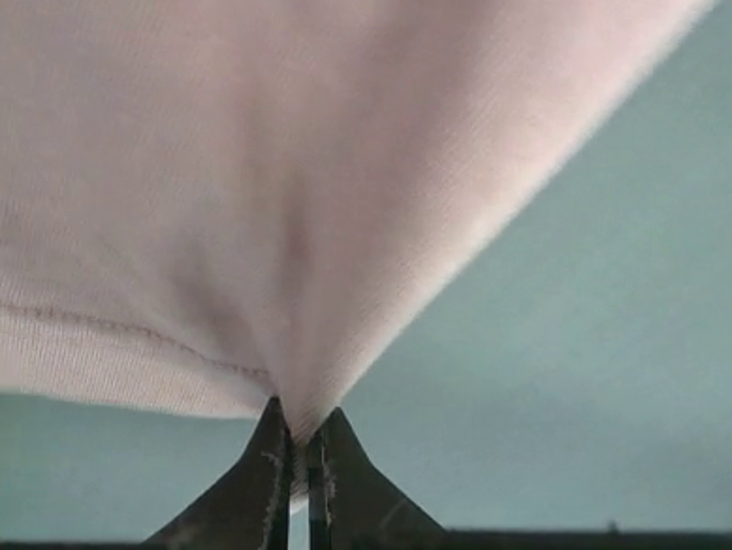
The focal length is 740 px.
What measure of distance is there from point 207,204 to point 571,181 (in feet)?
0.182

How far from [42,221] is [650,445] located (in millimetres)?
159

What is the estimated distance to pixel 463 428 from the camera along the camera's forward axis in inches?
7.10

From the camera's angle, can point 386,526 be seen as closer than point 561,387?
Yes

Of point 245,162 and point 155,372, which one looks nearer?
point 245,162

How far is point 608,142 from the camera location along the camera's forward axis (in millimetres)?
111

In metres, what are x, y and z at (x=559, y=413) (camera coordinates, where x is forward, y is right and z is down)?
(0.177, 0.046, 0.033)

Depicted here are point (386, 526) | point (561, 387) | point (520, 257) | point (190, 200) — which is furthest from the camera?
point (561, 387)

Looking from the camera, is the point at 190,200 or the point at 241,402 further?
the point at 241,402

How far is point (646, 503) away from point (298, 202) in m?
0.174

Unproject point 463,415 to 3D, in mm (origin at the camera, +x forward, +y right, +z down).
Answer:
(175, 23, 33)

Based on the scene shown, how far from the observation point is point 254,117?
95mm

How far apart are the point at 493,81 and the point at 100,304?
74 millimetres

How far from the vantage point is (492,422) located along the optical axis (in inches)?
7.03

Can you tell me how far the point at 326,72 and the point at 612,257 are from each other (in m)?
0.067

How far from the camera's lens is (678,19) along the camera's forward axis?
91 millimetres

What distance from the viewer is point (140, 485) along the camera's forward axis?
196 mm

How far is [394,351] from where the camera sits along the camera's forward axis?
151mm

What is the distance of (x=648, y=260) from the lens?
13.4cm

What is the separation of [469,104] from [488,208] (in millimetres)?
21

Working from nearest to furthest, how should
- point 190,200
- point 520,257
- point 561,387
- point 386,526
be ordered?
point 386,526 < point 190,200 < point 520,257 < point 561,387

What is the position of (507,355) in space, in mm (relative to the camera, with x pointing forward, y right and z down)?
(155, 29, 17)

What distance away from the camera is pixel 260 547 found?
7.5cm
